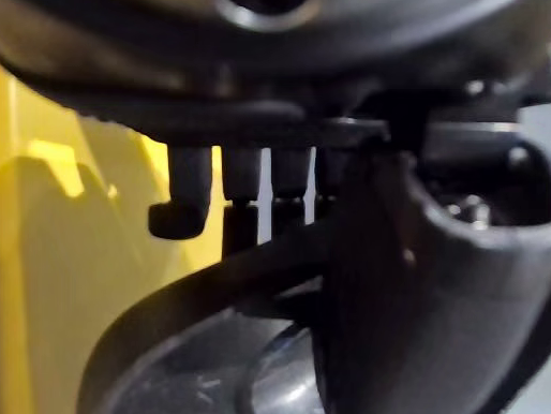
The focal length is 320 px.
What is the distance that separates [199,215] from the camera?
0.432ft

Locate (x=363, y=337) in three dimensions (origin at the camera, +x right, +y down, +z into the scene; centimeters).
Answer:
(1.6, 2.4, 6.0)

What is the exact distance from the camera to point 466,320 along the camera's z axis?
4.6 centimetres

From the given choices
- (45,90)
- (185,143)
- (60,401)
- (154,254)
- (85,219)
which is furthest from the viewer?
(154,254)

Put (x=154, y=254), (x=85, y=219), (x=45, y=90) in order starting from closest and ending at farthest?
(x=45, y=90), (x=85, y=219), (x=154, y=254)

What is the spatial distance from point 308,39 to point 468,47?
0.071 ft

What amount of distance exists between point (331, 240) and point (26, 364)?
0.343 ft

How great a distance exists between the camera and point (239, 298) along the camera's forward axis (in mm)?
71

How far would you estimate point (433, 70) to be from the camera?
0.046 m

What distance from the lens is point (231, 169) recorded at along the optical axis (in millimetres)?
131

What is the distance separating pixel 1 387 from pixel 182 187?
0.083 metres

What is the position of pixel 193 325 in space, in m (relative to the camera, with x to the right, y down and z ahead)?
(-0.018, 0.026, 0.069)

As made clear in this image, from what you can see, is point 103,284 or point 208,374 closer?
point 208,374

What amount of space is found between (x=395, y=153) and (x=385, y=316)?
0.089 feet

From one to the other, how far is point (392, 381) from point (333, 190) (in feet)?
0.252

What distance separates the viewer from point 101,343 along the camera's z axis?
0.257 feet

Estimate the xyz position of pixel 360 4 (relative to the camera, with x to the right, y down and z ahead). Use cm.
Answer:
(1.1, -2.5, 4.0)

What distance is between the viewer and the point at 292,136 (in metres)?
0.064

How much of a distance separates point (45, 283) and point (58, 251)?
0.040 ft

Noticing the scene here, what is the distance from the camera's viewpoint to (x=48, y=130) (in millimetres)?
124

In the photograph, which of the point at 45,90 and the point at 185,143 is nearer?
the point at 45,90

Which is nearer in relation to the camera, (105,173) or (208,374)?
(208,374)

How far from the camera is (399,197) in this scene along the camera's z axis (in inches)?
1.93
